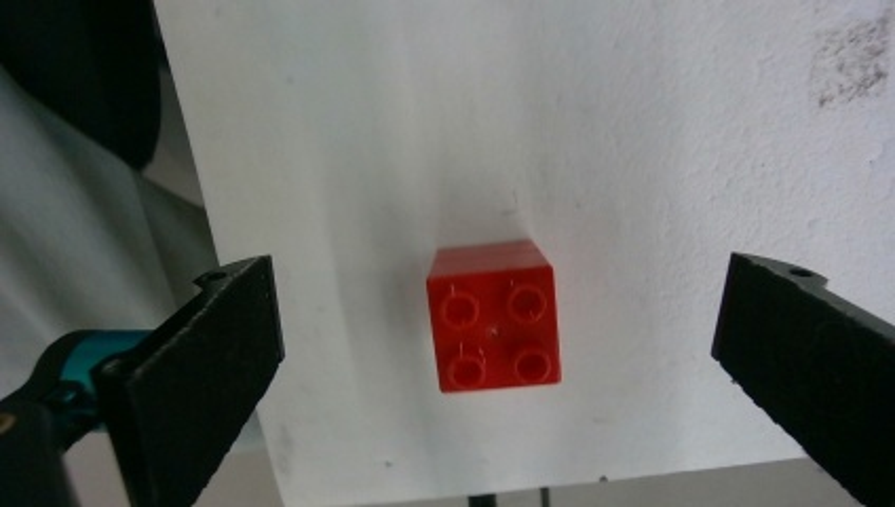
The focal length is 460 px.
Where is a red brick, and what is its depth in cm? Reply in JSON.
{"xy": [490, 315], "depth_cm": 11.2}
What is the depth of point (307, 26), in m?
0.136
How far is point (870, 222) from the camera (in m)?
0.146
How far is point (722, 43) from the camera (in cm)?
13.7
